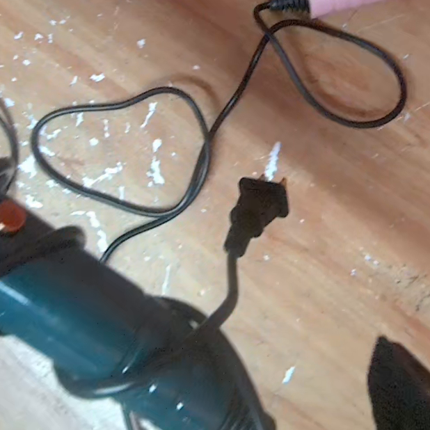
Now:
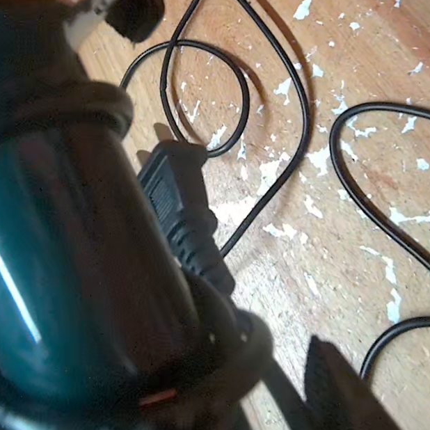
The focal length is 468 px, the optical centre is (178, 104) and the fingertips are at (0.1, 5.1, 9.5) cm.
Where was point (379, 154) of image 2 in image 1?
[66, 146]
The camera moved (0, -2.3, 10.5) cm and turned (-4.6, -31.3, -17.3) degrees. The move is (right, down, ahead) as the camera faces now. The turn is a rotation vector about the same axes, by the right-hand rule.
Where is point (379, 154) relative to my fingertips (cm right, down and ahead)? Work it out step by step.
In image 1: (66, 146)
Lens distortion: small
Corrected for the turn = (66, 146) rotated by (4.6, 31.3, 17.3) degrees = (323, 112)
Shift in x = 323 − 379 = -56 px
Pixels from centre = 323 − 178 = 145 px
Depth = (focal length × move right − pixels from centre × move ahead) / shift = (468 × 0 − 145 × 10.5) / (-56) = (0 − 1522.5) / (-56) = -1522.5 / (-56) = 27.2 cm
Right of the camera ≈ 11.7 cm
Down from the camera ≈ 2.7 cm
From the fingertips = (right, down, depth) − fingertips = (11.7, 2.7, 27.2) − (0.1, 5.1, 9.5) = (11.6, -2.4, 17.7) cm
Between the fingers? no
